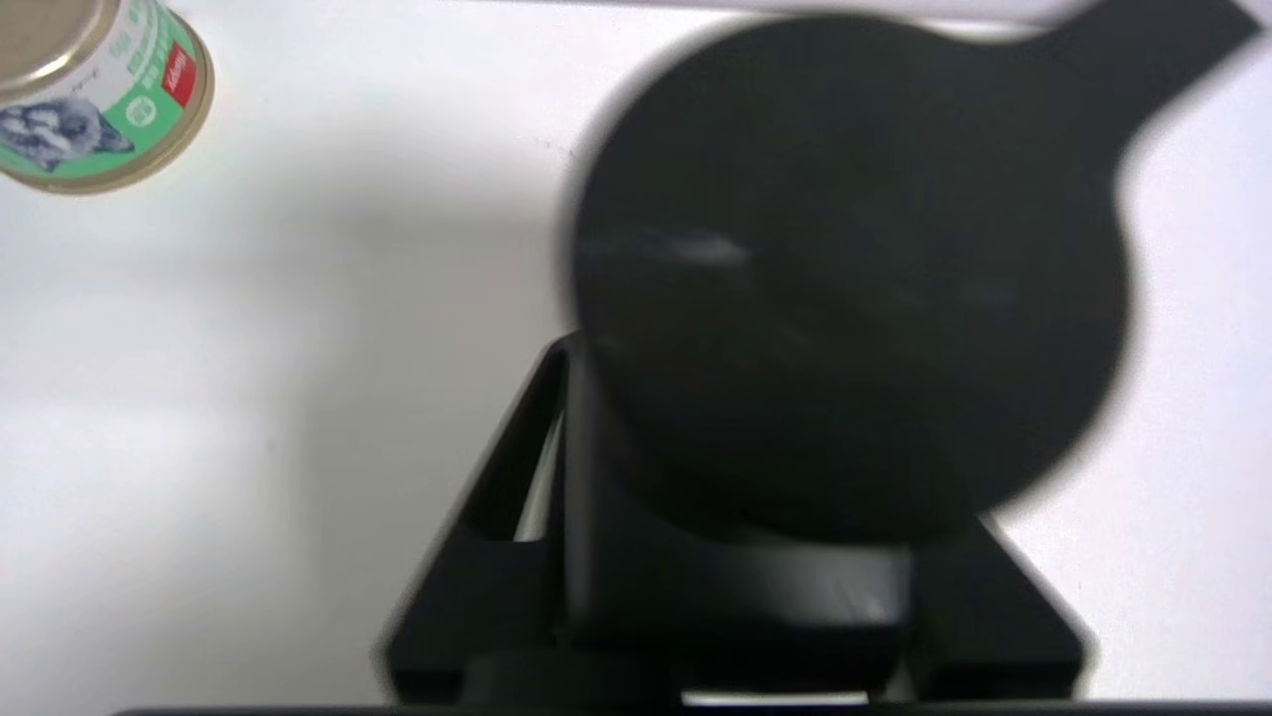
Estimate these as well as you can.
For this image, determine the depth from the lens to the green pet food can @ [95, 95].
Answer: 6.3 inches
